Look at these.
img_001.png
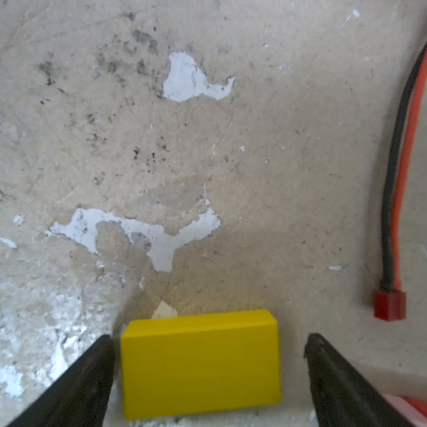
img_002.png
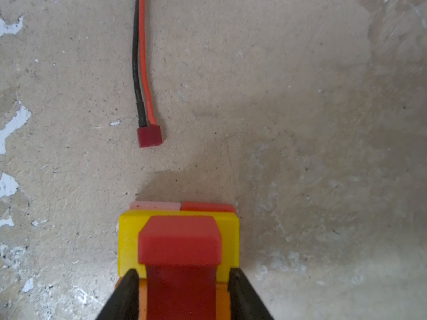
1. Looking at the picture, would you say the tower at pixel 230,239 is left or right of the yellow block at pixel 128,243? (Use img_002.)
right
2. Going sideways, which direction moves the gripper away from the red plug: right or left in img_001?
left
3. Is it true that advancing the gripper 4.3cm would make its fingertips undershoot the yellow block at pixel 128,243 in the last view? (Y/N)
N
